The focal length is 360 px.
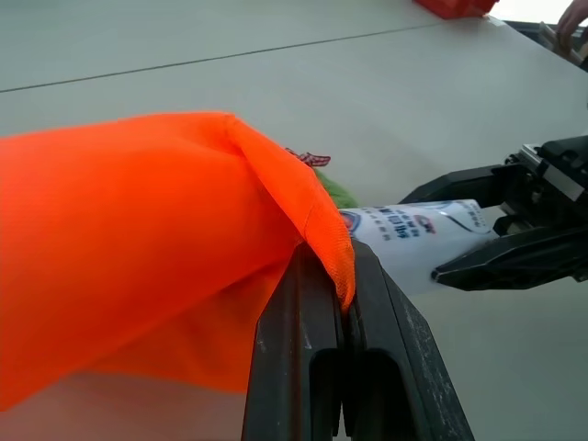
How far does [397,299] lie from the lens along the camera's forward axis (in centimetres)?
6.8

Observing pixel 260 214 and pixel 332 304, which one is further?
pixel 260 214

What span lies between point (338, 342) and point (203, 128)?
0.07m

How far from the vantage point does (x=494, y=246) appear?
15.0cm

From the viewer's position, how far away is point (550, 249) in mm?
152

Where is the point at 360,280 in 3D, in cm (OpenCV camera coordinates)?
(1.3, 1.1, 7.0)

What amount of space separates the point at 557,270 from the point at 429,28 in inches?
18.62

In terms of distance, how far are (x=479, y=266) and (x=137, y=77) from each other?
25.7 centimetres

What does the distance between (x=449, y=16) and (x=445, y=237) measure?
1.785 feet

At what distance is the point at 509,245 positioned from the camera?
0.15m

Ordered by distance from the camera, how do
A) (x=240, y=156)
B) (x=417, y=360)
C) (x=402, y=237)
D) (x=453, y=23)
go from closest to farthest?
1. (x=417, y=360)
2. (x=240, y=156)
3. (x=402, y=237)
4. (x=453, y=23)

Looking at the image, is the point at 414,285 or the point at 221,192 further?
the point at 414,285

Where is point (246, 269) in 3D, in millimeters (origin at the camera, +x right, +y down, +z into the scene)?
(-14, 14, 108)

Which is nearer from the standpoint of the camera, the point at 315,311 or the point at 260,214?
the point at 315,311

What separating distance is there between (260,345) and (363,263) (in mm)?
27

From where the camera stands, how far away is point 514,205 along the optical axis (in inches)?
7.49

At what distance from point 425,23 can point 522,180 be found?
0.44 metres

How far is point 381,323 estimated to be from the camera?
0.06m

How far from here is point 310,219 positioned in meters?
0.08

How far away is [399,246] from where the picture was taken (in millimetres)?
141

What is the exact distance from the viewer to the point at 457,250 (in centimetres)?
15.1

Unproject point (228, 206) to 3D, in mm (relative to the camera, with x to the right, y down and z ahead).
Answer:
(-18, -4, 99)

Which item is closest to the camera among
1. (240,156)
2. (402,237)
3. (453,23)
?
(240,156)
